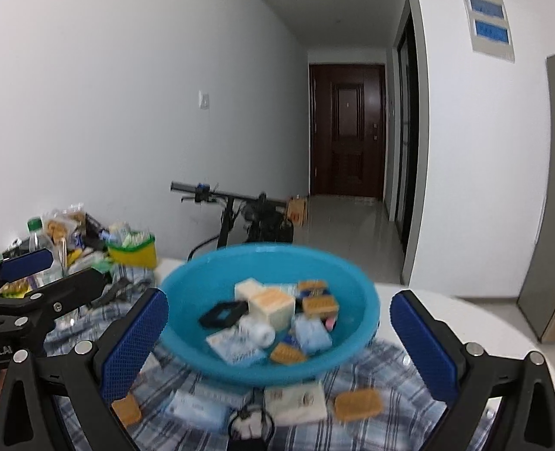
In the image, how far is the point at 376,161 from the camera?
3.852 meters

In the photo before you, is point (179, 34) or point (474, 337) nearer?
point (474, 337)

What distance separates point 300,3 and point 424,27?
1577mm

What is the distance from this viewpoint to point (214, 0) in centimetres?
119.8

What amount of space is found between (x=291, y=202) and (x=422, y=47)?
7.099 ft

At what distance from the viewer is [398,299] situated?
0.098 m

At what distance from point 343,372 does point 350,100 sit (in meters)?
4.081

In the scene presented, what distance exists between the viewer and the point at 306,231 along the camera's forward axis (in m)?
2.918

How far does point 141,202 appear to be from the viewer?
1.032 m

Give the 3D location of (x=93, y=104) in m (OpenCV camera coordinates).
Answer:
(-0.656, -0.422, 0.700)

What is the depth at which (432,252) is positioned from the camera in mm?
1470

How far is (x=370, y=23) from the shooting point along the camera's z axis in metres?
2.318

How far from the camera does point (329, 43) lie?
322.8 cm

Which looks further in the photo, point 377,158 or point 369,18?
point 377,158

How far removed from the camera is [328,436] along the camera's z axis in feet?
0.775

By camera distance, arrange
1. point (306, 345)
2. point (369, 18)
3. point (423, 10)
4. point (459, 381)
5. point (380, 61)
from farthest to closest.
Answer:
point (380, 61), point (369, 18), point (423, 10), point (306, 345), point (459, 381)

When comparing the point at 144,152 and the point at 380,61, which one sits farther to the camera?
the point at 380,61

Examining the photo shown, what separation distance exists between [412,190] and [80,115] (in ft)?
8.391

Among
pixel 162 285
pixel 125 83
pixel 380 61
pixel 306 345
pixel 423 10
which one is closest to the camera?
pixel 306 345

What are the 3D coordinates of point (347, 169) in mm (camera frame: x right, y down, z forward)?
(1107, -884, 4054)

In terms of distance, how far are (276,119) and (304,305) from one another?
2.446 metres

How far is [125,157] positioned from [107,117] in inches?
7.18

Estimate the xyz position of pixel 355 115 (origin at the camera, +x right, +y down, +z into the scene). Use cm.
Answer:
(120.5, -169.2, 372.1)
